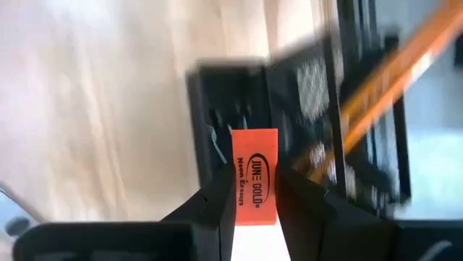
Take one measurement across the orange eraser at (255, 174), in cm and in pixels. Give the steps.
Physical span ≈ 4.2 cm
Opposite edges: (254, 129), (257, 224)
Span in the image = √((257 − 254)² + (224 − 129)²) = 95 px
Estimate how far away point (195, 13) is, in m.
0.179
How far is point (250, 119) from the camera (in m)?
0.194
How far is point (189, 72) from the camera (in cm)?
17.7
